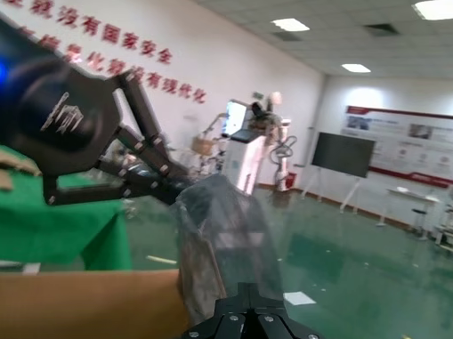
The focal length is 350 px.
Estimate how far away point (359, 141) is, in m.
7.122
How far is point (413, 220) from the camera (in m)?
6.499
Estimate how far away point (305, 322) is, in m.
2.392
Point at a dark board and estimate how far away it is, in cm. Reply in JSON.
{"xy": [339, 153], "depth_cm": 732.1}
